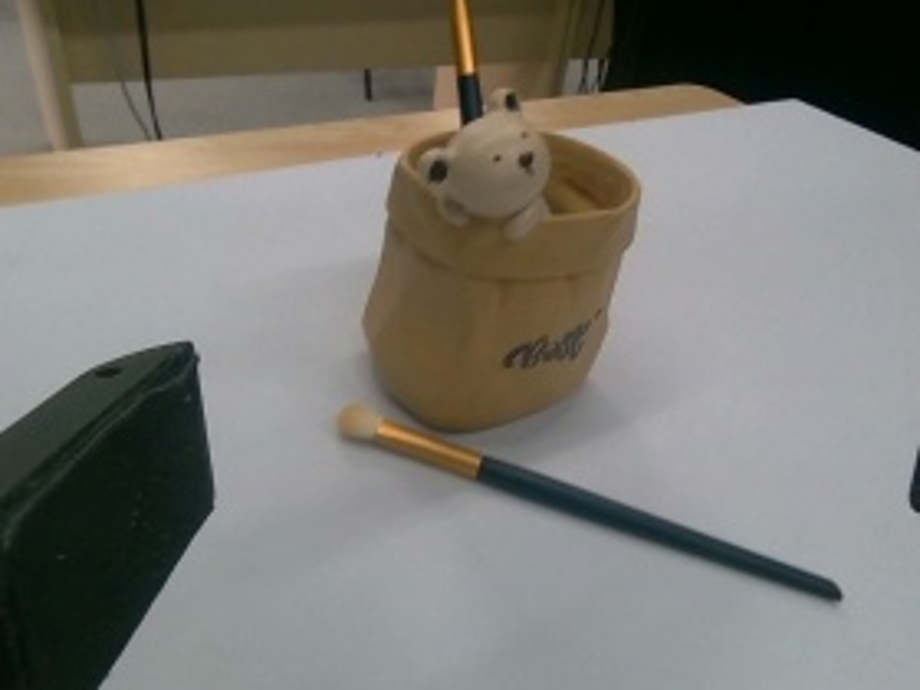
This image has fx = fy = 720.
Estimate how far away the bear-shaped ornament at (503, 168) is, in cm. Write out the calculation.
Real size ≈ 3.2 cm
Edge pixels: (445, 219), (540, 137)
Size in pixels = √((540 - 445)² + (219 - 137)²) = 125 px
Distance from the camera = focal length · real size / size in pixels = 720 · 3.2 / 125 = 18.4 cm
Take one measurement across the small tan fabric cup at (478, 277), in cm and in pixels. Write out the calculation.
Real size ≈ 7.3 cm
Edge pixels: (382, 258), (607, 304)
Size in pixels = √((607 - 382)² + (304 - 258)²) = 230 px
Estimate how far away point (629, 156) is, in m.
0.455
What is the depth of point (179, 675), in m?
0.162
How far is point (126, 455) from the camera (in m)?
0.071
